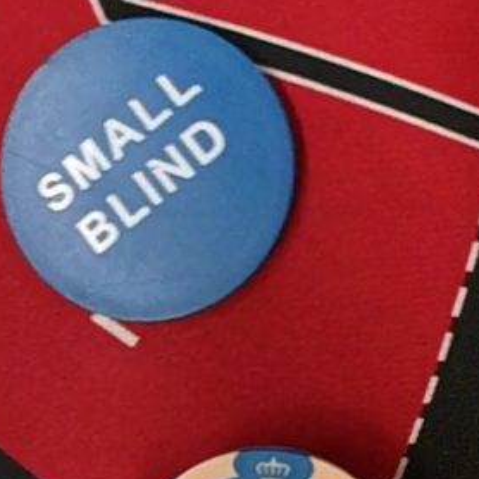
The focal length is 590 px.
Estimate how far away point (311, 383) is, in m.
0.09
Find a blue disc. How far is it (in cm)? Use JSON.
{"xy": [147, 155], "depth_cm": 9.0}
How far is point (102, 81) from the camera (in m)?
0.09
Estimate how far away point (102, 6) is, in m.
0.09
